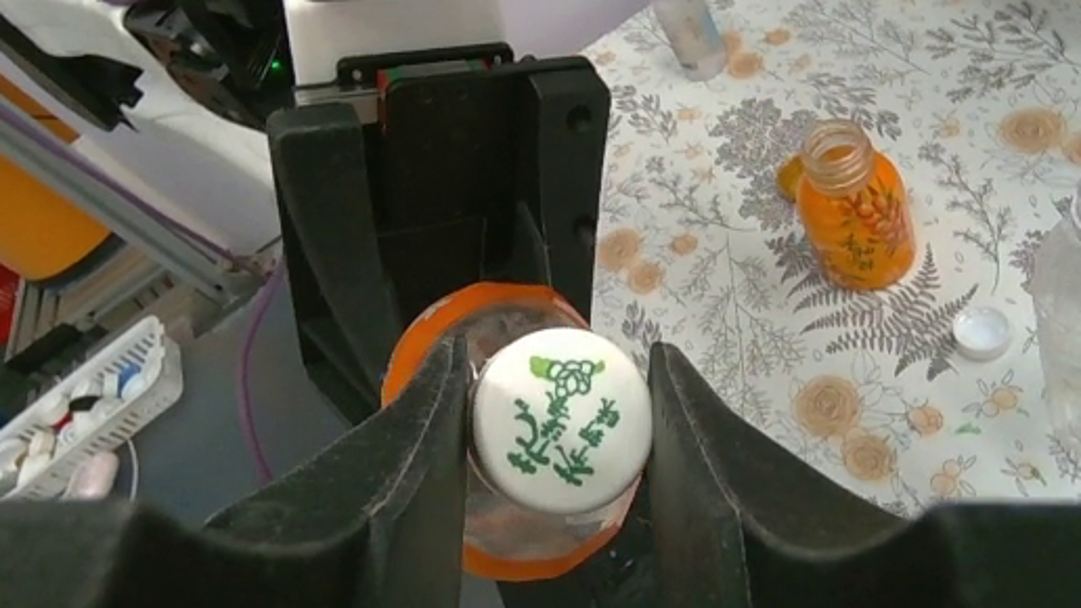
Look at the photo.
Q: To grasp the white cap at column 981, row 334, what opening width is needed, in inches?
A: 1.2 inches
Q: will need to grip the short orange bottle at column 851, row 202, how wide is it
In inches, please.
A: 2.5 inches
